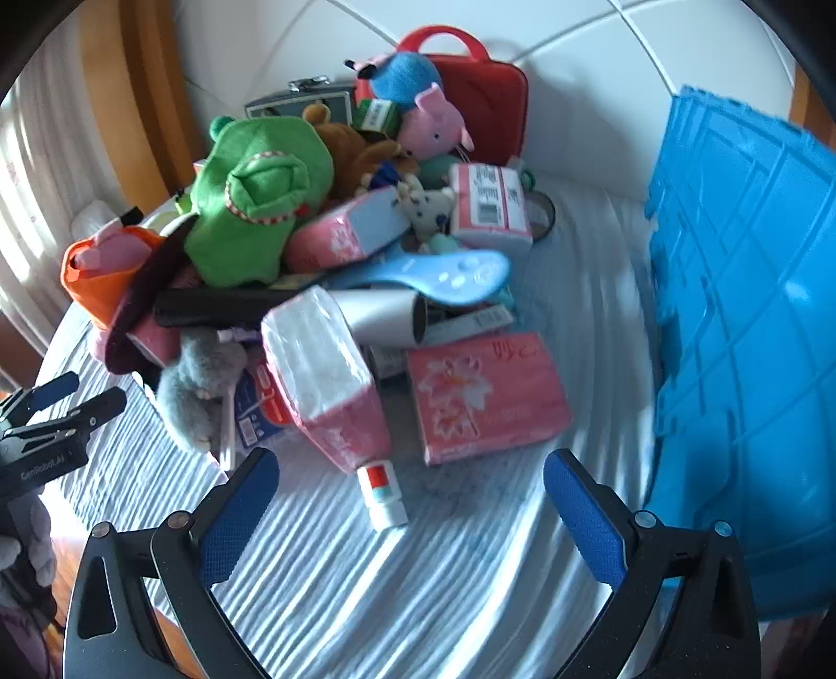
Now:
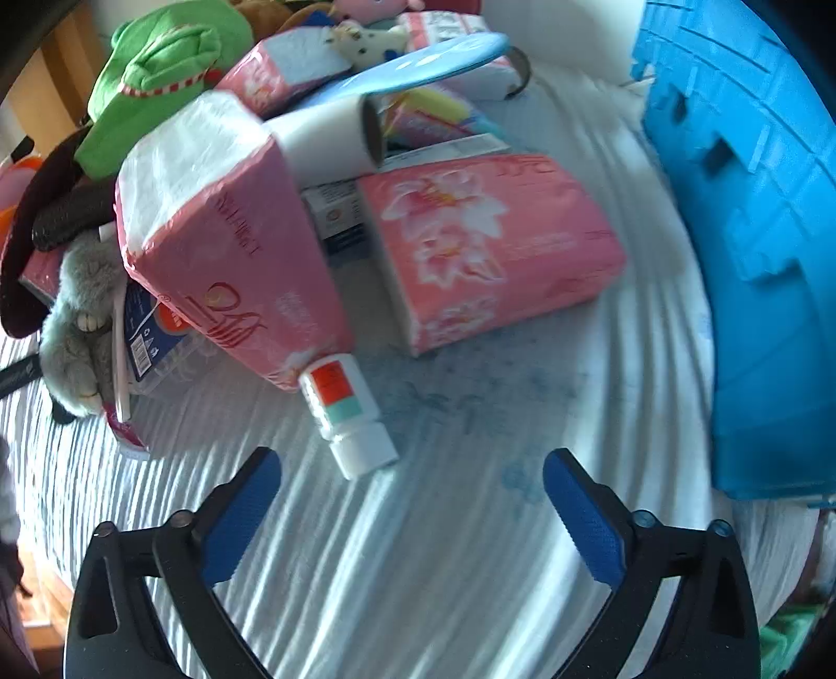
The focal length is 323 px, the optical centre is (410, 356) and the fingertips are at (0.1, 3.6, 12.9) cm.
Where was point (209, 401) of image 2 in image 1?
[290, 467]
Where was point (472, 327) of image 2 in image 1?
[462, 456]
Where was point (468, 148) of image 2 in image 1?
[485, 321]
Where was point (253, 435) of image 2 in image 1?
[320, 495]
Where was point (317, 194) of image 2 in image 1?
[379, 352]
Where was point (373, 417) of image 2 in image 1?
[397, 498]
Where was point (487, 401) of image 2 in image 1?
[467, 497]
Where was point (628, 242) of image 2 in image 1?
[593, 391]
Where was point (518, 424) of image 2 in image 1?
[483, 513]
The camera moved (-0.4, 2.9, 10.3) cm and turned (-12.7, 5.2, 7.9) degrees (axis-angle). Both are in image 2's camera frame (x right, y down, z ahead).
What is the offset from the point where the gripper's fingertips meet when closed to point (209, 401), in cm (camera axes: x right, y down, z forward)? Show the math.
Same point in image 1: (290, 467)
Lens distortion: too large to triangulate
Estimated depth ≈ 14.9 cm
Right of the camera ≈ -10.9 cm
Down from the camera ≈ 2.4 cm
Offset = (right, down, depth) - fingertips = (-10.9, 2.4, 14.9) - (0.1, 3.6, 12.9) = (-11.0, -1.2, 2.0) cm
If I closed now, would that point be between the fingertips? no
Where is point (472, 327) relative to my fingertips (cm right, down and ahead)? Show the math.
Same point in image 1: (462, 456)
Lens distortion: too large to triangulate
Estimated depth ≈ 13.6 cm
Right of the camera = (x - centre x) * depth / focal length = (472 - 410) * 13.6 / 323 = 2.6 cm
Down from the camera = (y - centre y) * depth / focal length = (327 - 356) * 13.6 / 323 = -1.2 cm
Offset = (right, down, depth) - fingertips = (2.6, -1.2, 13.6) - (0.1, 3.6, 12.9) = (2.5, -4.8, 0.7) cm
If I closed now, would that point be between the fingertips? no
